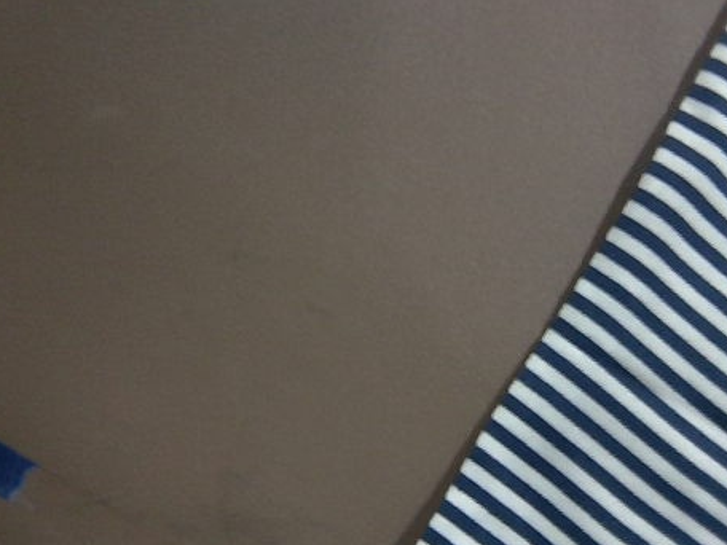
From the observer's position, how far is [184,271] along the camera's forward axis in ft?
0.53

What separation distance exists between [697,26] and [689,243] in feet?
0.15

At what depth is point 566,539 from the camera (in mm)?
154

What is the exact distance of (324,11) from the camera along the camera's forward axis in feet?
0.52

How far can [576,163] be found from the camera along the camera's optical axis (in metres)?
0.15

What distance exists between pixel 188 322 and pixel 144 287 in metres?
0.01

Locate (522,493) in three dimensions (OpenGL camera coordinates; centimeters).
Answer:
(3.3, -4.6, -15.4)

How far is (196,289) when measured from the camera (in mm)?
161

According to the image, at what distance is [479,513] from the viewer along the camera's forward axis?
155 mm

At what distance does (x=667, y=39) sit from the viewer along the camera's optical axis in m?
0.15

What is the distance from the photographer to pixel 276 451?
0.521 feet

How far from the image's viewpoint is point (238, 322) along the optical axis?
0.525ft

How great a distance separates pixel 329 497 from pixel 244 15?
0.10 metres

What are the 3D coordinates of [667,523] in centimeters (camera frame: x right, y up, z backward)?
(6.3, -5.2, -15.2)

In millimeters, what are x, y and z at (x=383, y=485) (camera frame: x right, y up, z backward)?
(4, -45, -157)

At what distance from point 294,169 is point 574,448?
0.08 m

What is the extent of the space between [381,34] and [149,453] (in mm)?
103

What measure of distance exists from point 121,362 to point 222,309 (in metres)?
0.02
